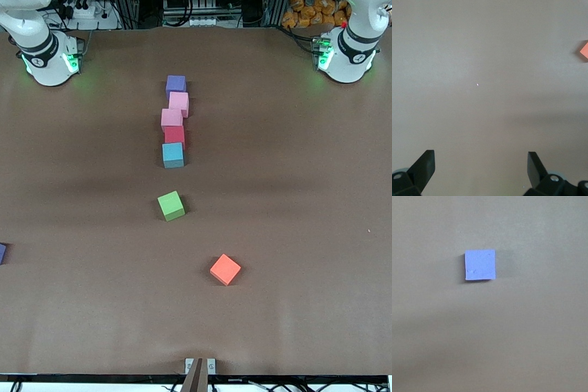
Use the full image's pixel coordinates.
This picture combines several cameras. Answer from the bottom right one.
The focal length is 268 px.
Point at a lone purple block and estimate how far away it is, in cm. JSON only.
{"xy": [480, 266], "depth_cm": 53.5}
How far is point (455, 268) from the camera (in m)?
0.595
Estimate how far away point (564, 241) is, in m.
0.584
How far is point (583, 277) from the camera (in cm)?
59.7
